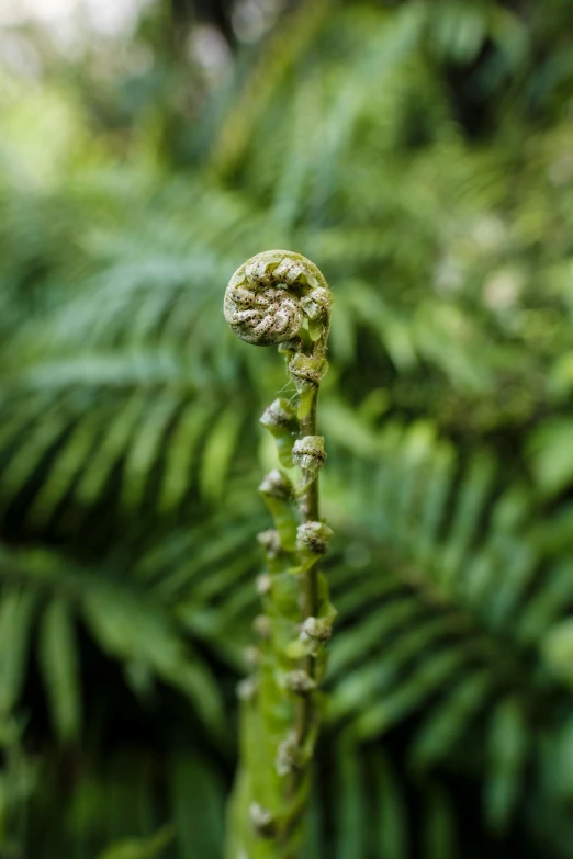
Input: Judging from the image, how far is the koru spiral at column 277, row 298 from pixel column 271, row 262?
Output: 0.9 centimeters.
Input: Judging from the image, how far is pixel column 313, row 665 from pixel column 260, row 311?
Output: 10.8 centimeters.
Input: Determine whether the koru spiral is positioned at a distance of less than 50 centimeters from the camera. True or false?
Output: True.
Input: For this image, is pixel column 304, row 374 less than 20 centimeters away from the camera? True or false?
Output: False.
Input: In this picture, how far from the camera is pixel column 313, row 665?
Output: 29.9 centimeters.
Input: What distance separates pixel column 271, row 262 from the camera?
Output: 24.8 centimeters.
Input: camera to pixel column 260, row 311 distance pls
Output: 24.8 centimeters.
